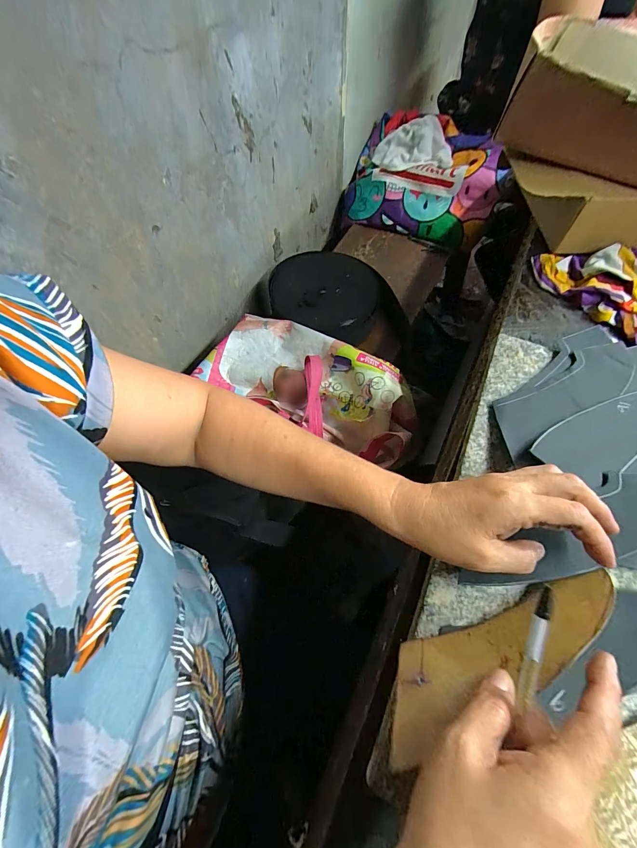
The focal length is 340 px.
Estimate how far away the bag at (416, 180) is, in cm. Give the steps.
Endpoints: (357, 162), (502, 195)
Actual size ≈ 37.0 cm
Size in pixels = √((502 - 357)² + (195 - 162)²) = 149 px
Distance = focal length × actual size / size in pixels = 340 × 37.0 / 149 = 84.4 cm
